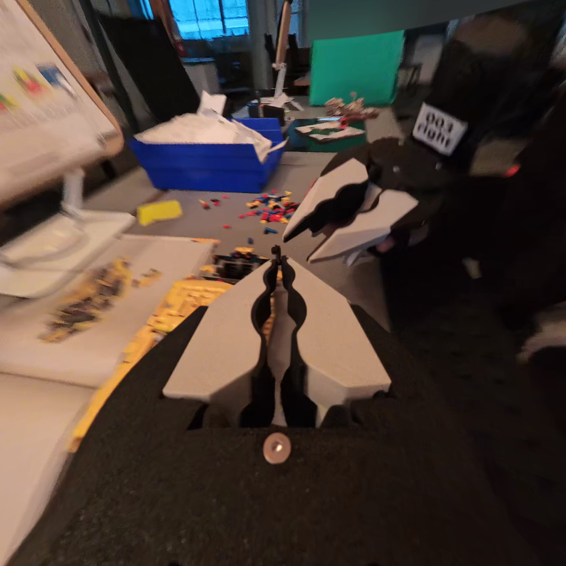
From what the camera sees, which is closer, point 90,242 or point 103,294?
point 103,294

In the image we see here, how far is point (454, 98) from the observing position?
0.552 feet

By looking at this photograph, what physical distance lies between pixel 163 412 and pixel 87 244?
48.1cm

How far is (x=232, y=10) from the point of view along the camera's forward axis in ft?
16.11

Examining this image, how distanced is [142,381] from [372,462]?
6.1 centimetres

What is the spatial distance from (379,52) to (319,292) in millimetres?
1404

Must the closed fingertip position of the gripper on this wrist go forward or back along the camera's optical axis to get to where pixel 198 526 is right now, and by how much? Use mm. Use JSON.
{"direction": "back", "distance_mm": 113}

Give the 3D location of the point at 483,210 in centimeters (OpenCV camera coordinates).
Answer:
(23.6, -8.6, 28.0)

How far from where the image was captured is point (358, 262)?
349 mm

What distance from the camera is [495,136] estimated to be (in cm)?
244.9

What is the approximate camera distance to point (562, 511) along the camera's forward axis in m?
0.14

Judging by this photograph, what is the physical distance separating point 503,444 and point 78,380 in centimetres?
35.4

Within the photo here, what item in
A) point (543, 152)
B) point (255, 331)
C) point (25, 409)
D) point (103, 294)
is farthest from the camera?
point (103, 294)

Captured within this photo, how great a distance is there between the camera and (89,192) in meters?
2.08

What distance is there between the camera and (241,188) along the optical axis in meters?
0.52

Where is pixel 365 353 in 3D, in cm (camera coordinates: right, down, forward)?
(2.6, 2.3, 7.5)

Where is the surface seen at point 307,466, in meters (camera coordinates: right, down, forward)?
(0.005, 0.036, 0.047)

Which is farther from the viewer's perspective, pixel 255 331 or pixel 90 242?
pixel 90 242

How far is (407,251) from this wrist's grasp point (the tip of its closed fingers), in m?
0.25

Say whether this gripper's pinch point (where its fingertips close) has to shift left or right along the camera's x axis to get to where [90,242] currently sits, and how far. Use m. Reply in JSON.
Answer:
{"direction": "left", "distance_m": 0.338}

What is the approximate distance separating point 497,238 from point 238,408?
1.141 feet

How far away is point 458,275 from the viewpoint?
28.3cm

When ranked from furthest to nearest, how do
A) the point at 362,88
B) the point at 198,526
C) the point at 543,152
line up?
the point at 362,88 > the point at 543,152 > the point at 198,526

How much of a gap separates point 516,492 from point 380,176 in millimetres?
238

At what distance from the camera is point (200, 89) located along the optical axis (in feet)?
13.96

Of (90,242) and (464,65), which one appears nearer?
(464,65)

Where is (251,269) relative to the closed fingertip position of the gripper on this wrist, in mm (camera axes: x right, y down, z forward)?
(-42, -4, 170)
